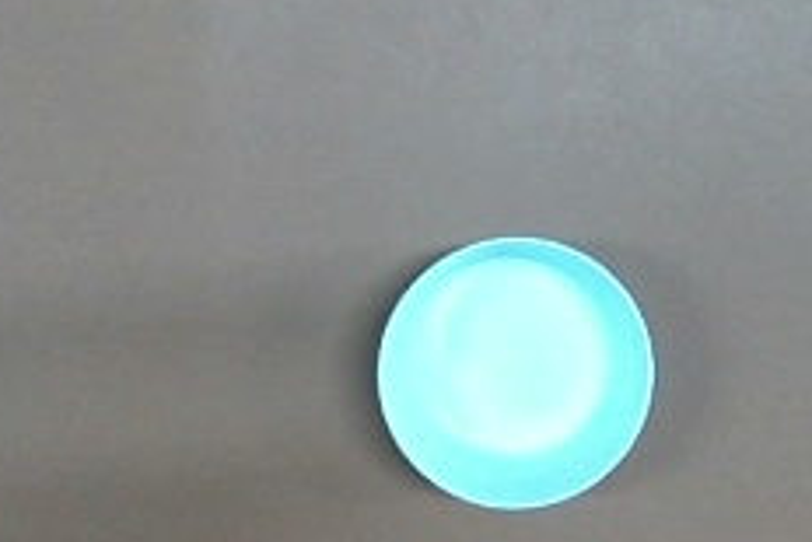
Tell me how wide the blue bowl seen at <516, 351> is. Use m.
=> 0.120 m.
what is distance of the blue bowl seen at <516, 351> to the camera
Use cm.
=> 61.0 cm.
